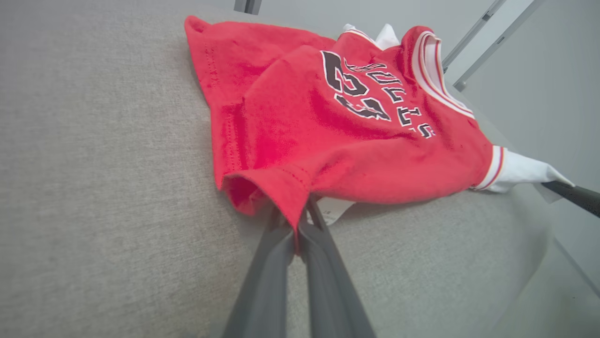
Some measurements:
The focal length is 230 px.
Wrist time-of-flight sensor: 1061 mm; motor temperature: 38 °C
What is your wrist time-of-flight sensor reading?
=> My wrist time-of-flight sensor reads 1061 mm.
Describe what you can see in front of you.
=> A red top with white trim and dark lettering and numbers lies on a plain grey surface. The gripper's dark fingers reach in from the bottom edge and meet the edge of the fabric, while another dark tool or gripper is at the sleeve on the right. The background is pale, with some metal-looking bars near the top.
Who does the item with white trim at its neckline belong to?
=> Can't tell from the photo.
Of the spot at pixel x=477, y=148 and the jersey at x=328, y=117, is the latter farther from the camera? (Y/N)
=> N
